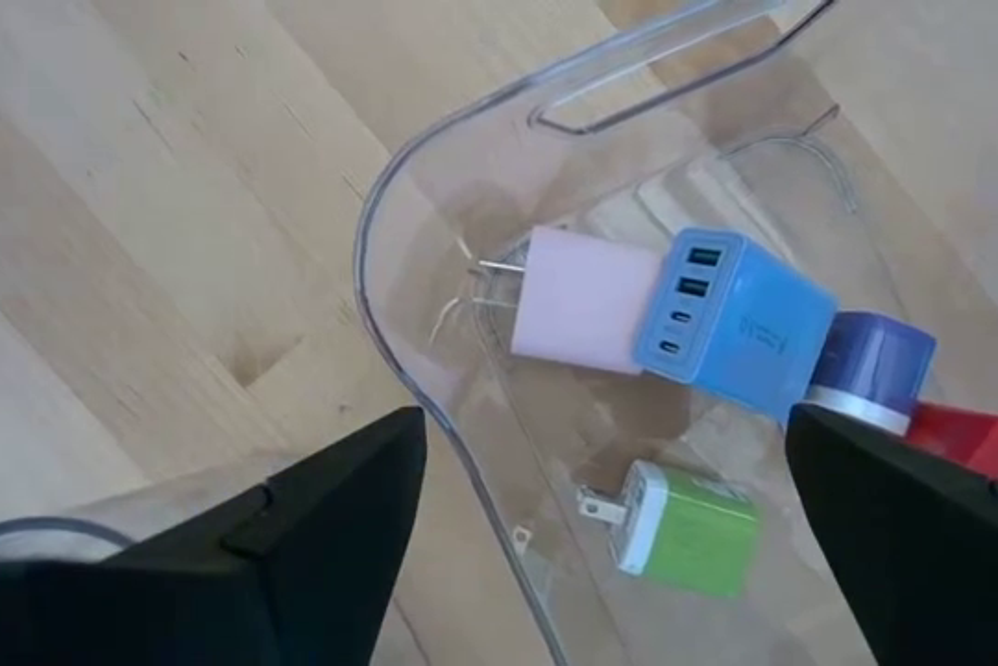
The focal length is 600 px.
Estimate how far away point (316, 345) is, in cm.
21.5
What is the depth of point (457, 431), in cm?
21.7
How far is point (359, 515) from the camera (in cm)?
7.9
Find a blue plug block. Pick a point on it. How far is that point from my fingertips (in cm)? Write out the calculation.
Where the fingertips would meet: at (615, 432), depth ≈ 10.9 cm
Blue plug block: at (738, 315), depth ≈ 17.2 cm
Ahead = object depth - fingertip depth = 17.2 - 10.9 = 6.3 cm
Right of the fingertips ≈ 4.1 cm
Down from the fingertips ≈ -2.3 cm
Distance = √(ahead² + right² + down²) = √(6.3² + 4.1² + (-2.3)²) = 7.9 cm
